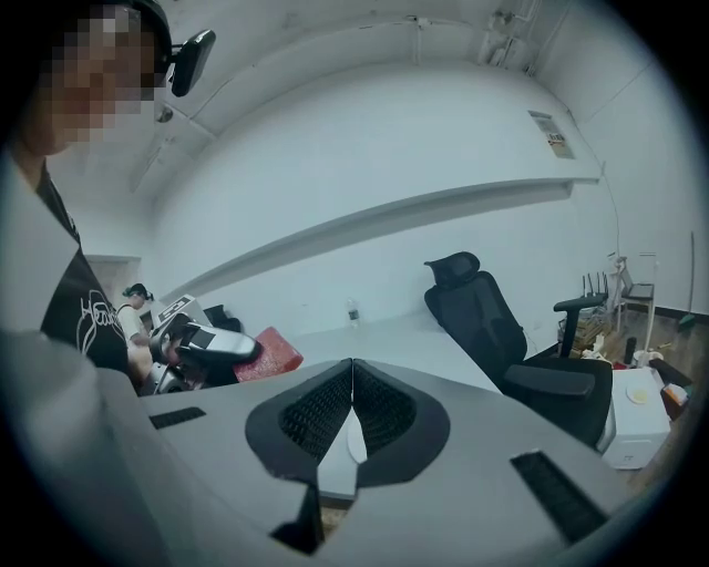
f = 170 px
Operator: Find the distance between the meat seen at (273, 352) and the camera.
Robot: Around 14.3 cm
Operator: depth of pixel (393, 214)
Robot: Around 108.6 cm
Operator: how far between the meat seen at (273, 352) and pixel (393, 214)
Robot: Around 113.0 cm
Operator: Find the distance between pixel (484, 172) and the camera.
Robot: Around 82.2 cm
